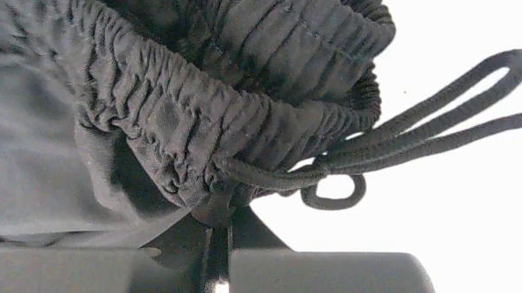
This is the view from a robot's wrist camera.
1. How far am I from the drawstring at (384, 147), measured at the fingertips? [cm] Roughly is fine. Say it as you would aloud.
seven centimetres
